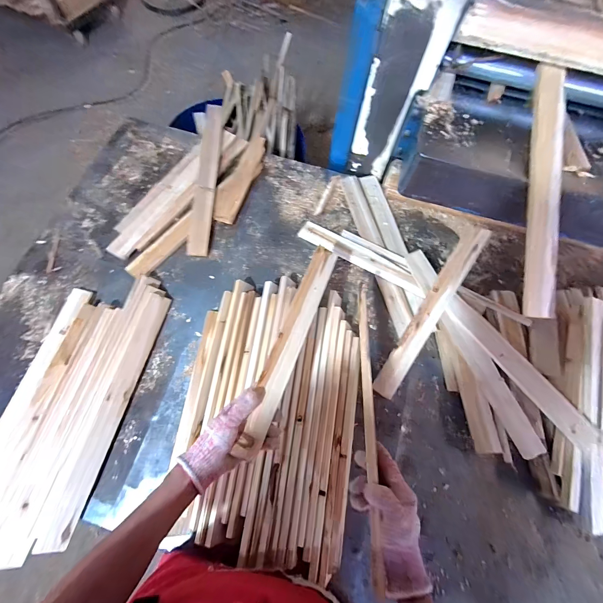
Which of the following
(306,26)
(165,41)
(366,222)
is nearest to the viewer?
(366,222)

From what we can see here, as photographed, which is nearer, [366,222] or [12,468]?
[12,468]

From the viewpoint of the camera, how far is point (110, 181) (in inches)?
32.89

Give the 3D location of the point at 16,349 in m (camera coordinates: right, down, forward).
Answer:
(-0.651, 0.110, 0.671)

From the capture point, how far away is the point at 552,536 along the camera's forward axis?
1.935 feet

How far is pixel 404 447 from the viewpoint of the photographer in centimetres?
63.7

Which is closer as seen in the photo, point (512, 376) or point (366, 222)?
point (512, 376)

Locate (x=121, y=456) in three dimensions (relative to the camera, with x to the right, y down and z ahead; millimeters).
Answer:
(-374, 321, 610)

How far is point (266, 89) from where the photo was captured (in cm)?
115.5

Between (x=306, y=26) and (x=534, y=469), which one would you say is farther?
(x=306, y=26)

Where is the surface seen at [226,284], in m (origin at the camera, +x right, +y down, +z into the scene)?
(-0.192, -0.044, 0.753)

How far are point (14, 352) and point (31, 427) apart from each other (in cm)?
19.3

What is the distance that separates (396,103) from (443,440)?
30.18 inches

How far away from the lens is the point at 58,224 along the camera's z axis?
2.585 feet

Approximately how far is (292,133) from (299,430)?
1152 mm

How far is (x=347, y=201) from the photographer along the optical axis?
33.27 inches

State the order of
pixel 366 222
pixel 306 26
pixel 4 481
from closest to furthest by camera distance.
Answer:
1. pixel 4 481
2. pixel 366 222
3. pixel 306 26

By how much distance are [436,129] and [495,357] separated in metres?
0.498

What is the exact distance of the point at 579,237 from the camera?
2.124 feet

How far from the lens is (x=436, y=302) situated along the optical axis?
0.663 meters

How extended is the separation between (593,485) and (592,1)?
859 mm

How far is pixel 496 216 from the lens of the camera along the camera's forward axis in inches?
25.77

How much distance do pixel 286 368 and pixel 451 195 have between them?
0.523m
